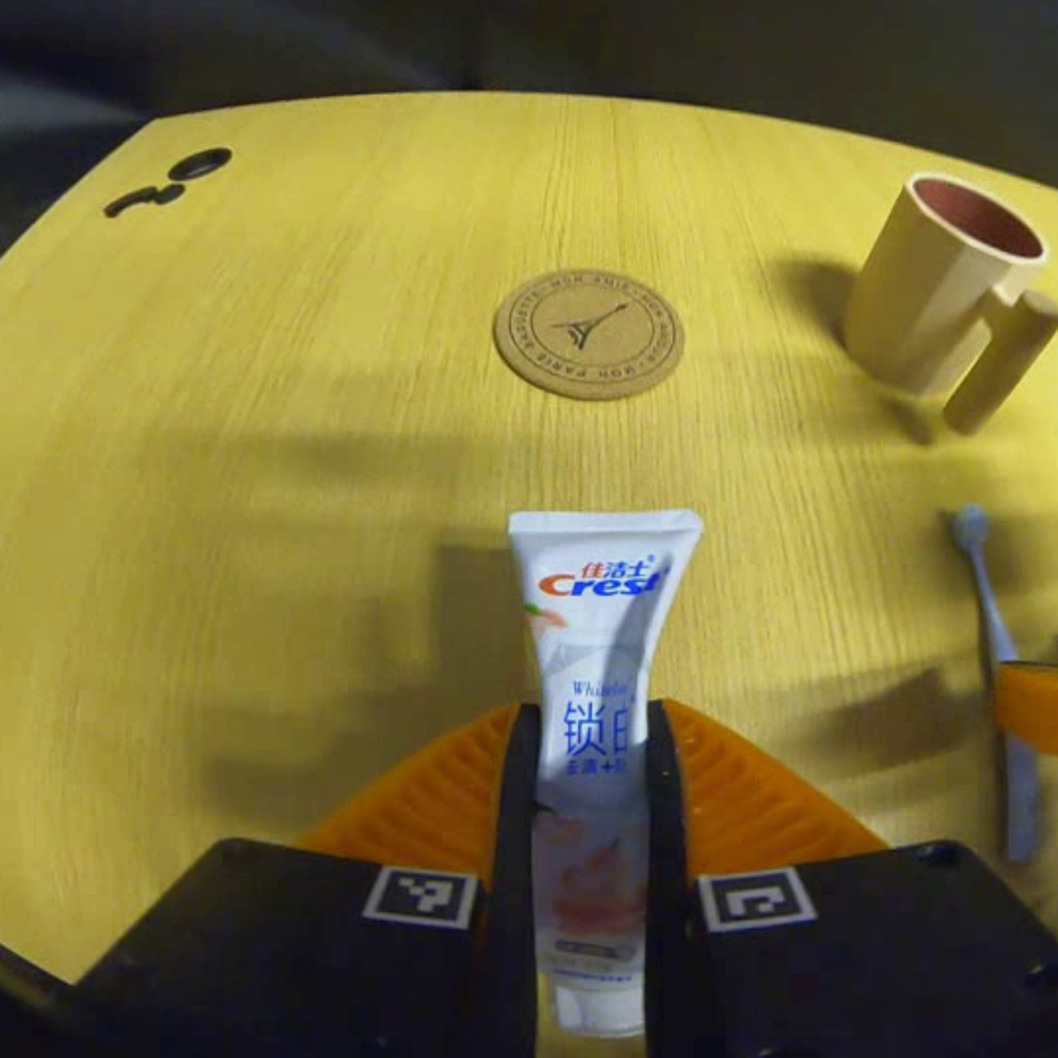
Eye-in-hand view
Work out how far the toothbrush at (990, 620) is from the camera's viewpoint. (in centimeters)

21.9 cm.

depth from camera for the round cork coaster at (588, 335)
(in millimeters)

297 mm.

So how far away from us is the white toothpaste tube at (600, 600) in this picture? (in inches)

5.4 in.

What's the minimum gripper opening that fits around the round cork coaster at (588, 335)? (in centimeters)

9.2 cm.

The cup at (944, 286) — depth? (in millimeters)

245 mm.

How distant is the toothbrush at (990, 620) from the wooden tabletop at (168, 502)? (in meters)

0.343 m.

